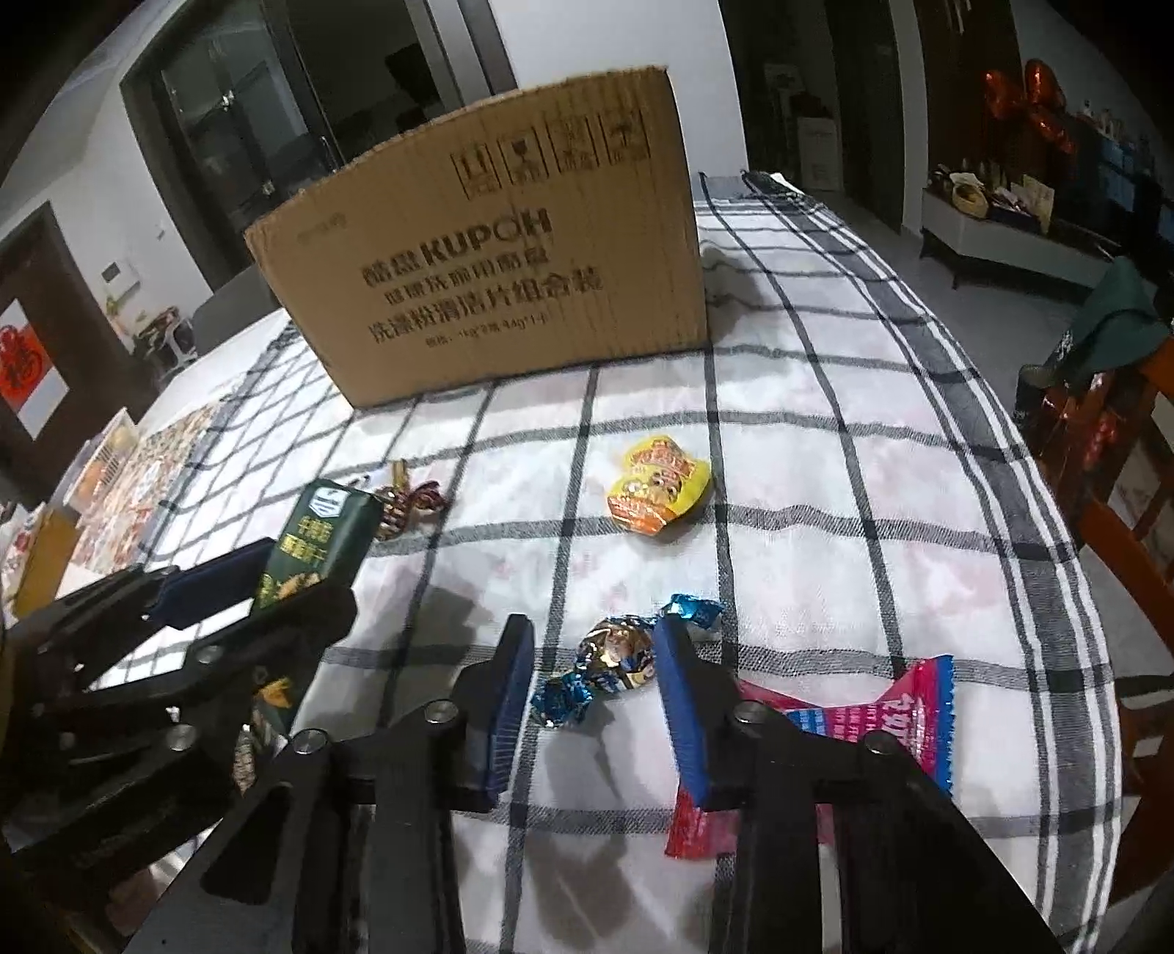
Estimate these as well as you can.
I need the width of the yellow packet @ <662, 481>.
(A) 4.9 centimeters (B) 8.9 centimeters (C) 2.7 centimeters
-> C
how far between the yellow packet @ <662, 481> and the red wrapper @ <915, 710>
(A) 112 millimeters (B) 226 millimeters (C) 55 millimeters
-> A
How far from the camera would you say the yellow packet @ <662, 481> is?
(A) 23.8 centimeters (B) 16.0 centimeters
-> B
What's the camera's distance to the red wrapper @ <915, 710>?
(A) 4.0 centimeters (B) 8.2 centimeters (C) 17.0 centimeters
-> B
